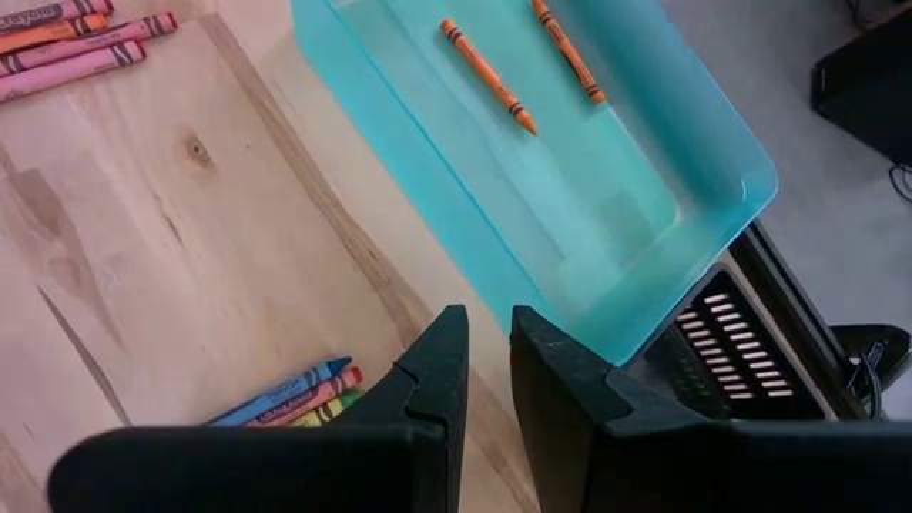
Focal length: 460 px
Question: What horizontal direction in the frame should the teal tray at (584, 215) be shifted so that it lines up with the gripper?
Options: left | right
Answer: left

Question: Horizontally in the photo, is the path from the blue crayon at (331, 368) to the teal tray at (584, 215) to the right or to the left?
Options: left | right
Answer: right

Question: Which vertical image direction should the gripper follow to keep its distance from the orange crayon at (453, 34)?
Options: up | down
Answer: down

